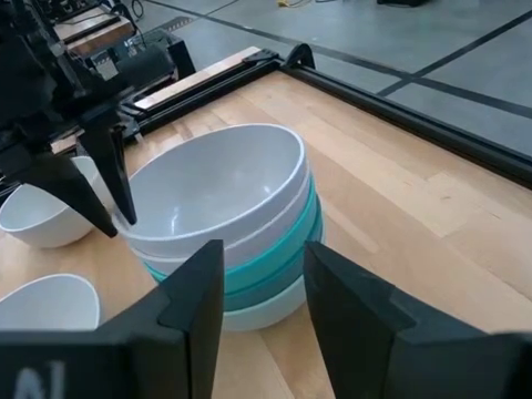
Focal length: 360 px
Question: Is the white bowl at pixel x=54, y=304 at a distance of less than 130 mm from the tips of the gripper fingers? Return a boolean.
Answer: False

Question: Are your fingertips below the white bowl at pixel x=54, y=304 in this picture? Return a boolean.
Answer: False

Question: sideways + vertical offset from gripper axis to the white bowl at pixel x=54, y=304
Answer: 192 mm left, 167 mm down

